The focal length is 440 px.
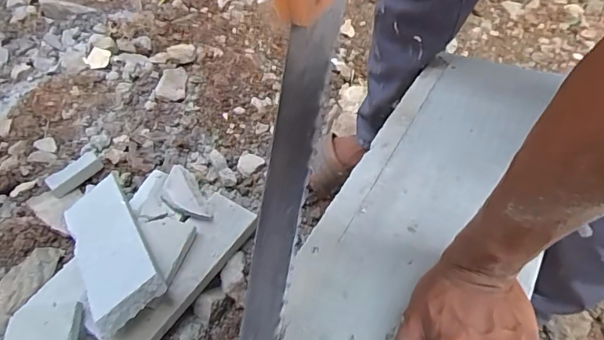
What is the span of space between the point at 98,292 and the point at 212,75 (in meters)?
0.553

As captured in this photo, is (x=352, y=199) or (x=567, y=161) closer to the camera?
(x=567, y=161)

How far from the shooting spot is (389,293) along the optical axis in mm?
397

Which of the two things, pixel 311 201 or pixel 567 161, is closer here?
pixel 567 161

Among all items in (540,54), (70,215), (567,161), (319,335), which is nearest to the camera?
(567,161)

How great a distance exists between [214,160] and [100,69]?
387mm

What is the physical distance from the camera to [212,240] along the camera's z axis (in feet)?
2.422

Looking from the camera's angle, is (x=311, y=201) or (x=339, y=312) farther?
(x=311, y=201)

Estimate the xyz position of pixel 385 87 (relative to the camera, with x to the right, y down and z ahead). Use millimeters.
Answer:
(125, -125, 668)

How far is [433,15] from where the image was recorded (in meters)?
0.560

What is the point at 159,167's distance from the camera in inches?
33.99

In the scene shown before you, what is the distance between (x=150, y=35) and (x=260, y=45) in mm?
277

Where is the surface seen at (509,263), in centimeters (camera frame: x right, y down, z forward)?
(15.4, 6.9, 33.2)

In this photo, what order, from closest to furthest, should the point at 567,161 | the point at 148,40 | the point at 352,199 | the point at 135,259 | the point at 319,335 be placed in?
the point at 567,161
the point at 319,335
the point at 352,199
the point at 135,259
the point at 148,40

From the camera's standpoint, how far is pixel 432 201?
45.8cm

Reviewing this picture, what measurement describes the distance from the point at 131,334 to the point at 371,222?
397 millimetres

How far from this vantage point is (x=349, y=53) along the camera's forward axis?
41.75 inches

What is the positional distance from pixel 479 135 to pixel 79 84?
86.1 centimetres

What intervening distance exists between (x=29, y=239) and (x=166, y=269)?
10.93 inches

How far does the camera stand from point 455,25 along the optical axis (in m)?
0.571

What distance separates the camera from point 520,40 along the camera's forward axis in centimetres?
99.5

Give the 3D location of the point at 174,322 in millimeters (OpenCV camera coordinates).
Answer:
(-193, 229, 671)

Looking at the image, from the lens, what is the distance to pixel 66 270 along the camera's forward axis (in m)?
0.686
